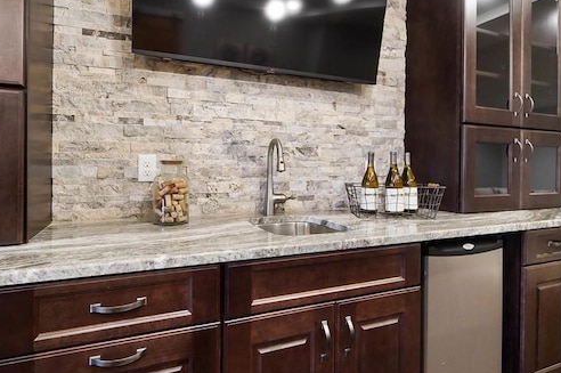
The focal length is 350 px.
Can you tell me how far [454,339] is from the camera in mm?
1550

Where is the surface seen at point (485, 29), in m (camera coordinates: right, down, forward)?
(1.14, -0.88, 2.03)

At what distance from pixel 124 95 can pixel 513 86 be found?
213cm

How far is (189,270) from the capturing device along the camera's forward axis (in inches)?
40.2

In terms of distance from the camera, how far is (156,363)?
990 mm

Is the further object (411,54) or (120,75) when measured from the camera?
(411,54)

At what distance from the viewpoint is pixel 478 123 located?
79.4 inches

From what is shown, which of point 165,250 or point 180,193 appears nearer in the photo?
point 165,250

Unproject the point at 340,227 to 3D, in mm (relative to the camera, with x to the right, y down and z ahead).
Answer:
(264, 183, 1623)

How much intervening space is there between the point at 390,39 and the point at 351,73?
48cm

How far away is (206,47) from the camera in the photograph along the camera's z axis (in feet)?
5.33

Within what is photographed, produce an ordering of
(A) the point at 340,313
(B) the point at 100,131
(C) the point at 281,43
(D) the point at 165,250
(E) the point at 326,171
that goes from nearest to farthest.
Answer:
(D) the point at 165,250, (A) the point at 340,313, (B) the point at 100,131, (C) the point at 281,43, (E) the point at 326,171

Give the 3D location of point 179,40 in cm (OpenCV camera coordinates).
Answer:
(-46, -66, 156)

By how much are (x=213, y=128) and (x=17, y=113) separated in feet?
2.91

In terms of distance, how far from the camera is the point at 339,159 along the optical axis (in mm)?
2149

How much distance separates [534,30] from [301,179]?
166cm

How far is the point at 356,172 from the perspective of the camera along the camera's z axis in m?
2.21

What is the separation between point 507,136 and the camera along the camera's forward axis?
2123mm

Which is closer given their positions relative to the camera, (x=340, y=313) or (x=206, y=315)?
(x=206, y=315)

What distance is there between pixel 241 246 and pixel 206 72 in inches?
40.0

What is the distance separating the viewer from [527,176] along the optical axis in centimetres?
222

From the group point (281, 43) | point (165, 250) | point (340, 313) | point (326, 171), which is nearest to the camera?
point (165, 250)

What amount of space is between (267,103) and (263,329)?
1.19m
